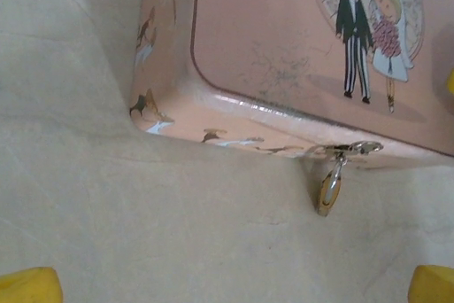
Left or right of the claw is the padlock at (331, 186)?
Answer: My answer: right.
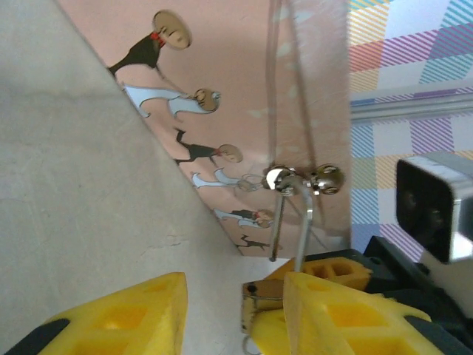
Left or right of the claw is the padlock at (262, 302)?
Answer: My answer: right.
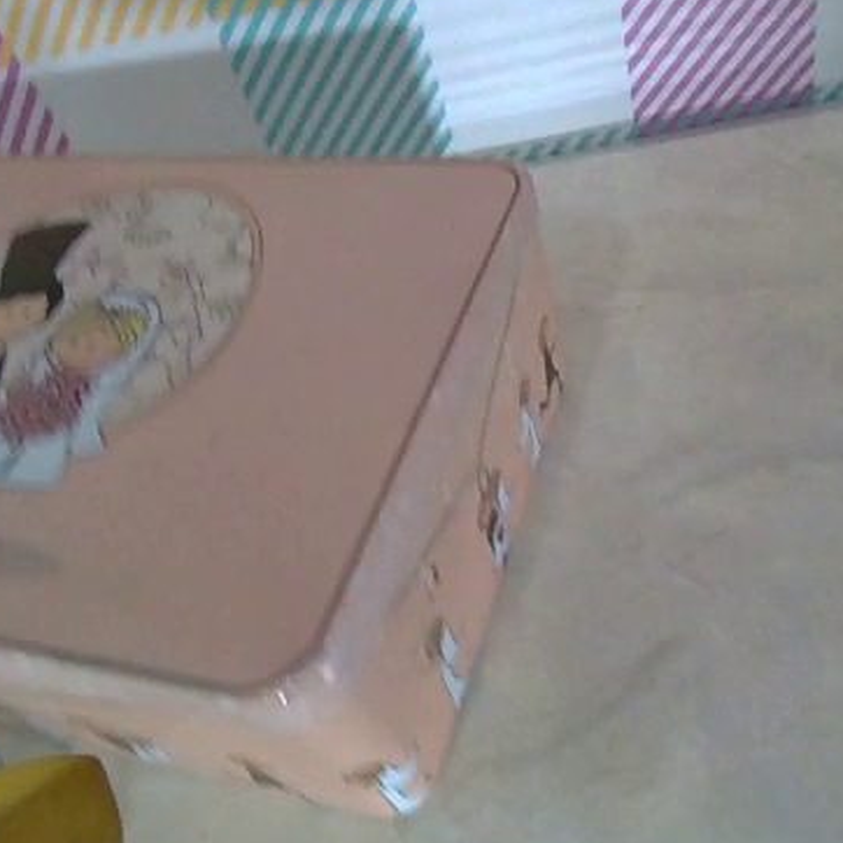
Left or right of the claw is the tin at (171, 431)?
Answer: My answer: left.
